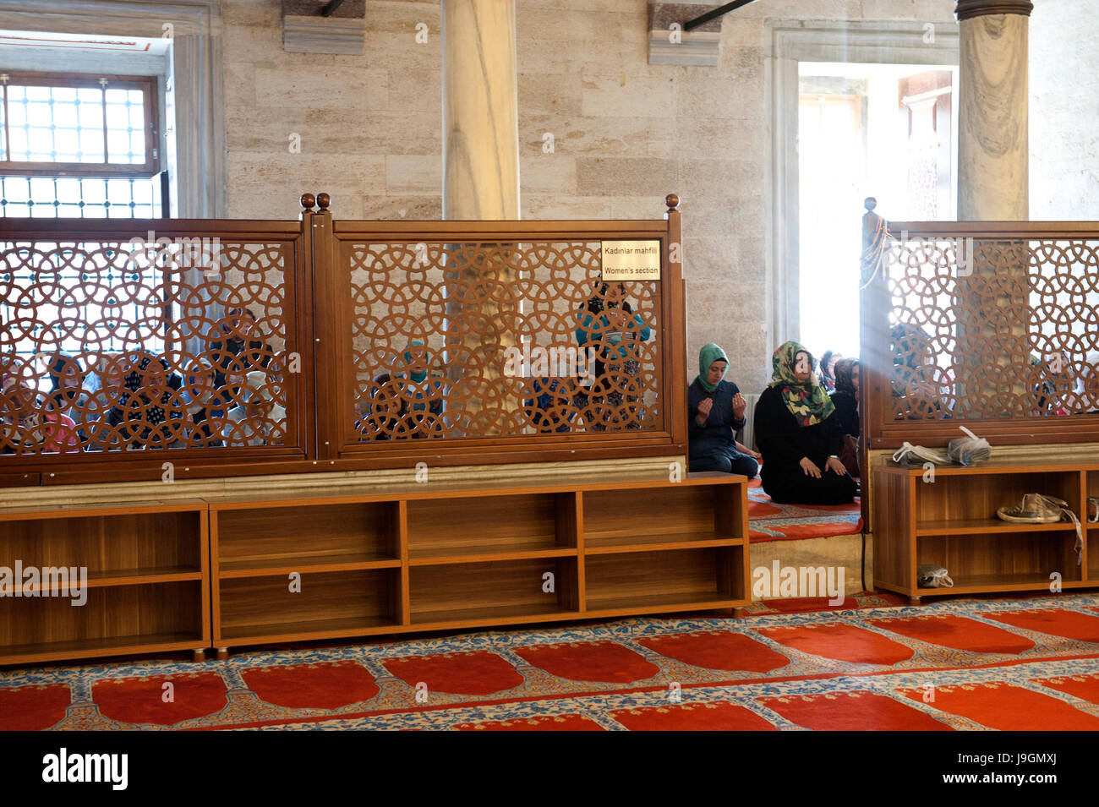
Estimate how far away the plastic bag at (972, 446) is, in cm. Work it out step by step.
Edge pixels: (951, 440), (986, 460)
Actual span ≈ 18.2 cm
Span in pixels = √((986 - 951)² + (460 - 440)²) = 40 px
Focal length ≈ 1150 px
Distance = focal length · actual span / span in pixels = 1150 · 18.2 / 40 = 523.2 cm
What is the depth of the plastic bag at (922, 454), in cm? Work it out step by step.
Edge pixels: (896, 450), (949, 464)
Actual span ≈ 24.9 cm
Span in pixels = √((949 - 896)² + (464 - 450)²) = 55 px
Distance = focal length · actual span / span in pixels = 1150 · 24.9 / 55 = 520.6 cm
